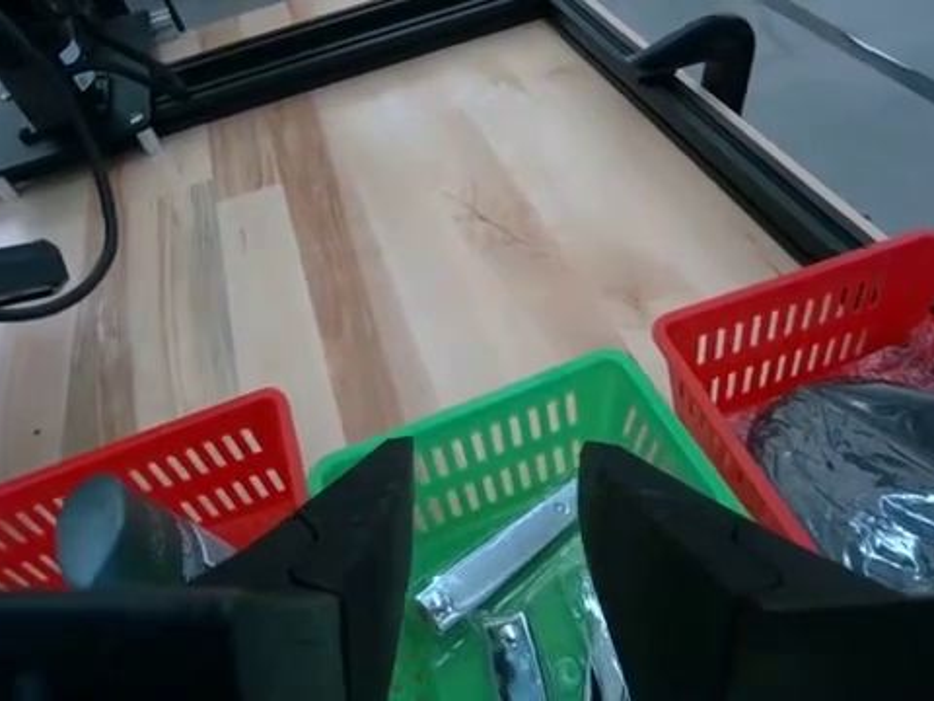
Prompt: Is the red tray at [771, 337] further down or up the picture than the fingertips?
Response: Up

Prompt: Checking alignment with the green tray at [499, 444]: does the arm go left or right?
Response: Right

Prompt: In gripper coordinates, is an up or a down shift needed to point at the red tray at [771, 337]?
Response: Down

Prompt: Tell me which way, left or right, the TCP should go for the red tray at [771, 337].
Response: Right

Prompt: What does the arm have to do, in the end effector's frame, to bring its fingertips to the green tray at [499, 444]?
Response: 1.1 cm right, 5.1 cm down, 9.8 cm forward

